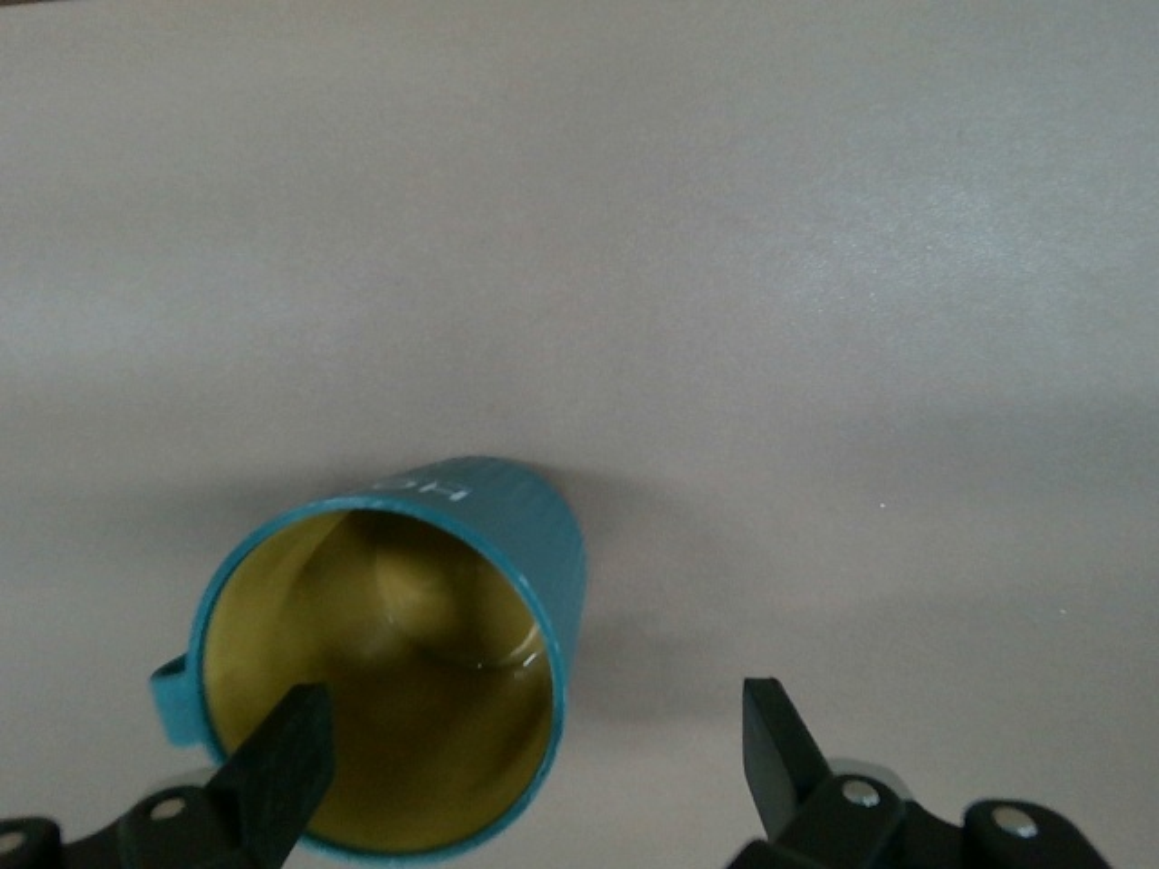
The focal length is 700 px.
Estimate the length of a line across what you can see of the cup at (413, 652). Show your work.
True span ~ 7.8 cm
Edges: (240, 545), (559, 742)
Span in pixels = sqrt((559 - 240)**2 + (742 - 545)**2) = 375 px
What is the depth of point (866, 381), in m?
0.227
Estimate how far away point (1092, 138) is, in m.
0.216
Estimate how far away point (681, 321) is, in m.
0.229
